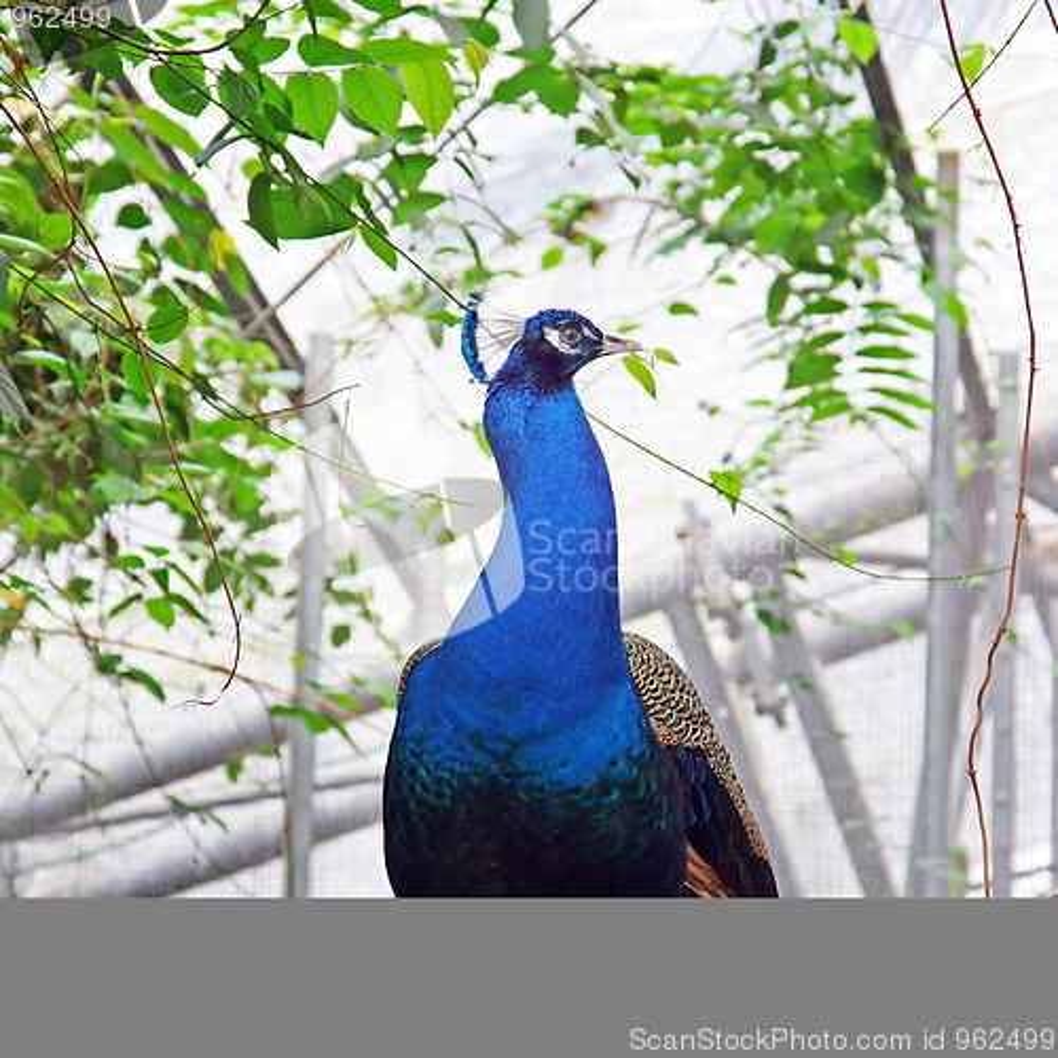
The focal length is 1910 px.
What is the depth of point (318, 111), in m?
1.35
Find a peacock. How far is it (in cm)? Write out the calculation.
Location: (557, 686)
Opposite edges: (519, 322), (578, 894)
Size in the image = sqrt((578 - 519)^2 + (894 - 322)^2) = 575 px
Actual size ≈ 41.0 cm
Distance = focal length * actual size / size in the image = 1910 * 41.0 / 575 = 136.2 cm
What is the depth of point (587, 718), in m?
1.35
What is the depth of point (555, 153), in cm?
193.4
